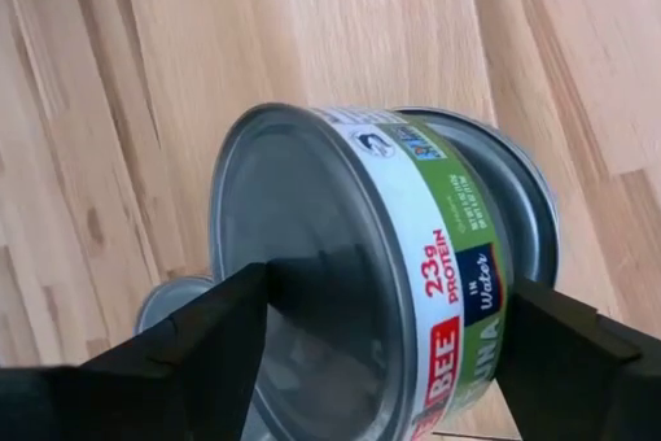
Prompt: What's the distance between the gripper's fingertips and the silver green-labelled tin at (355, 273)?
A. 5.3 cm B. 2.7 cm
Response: B

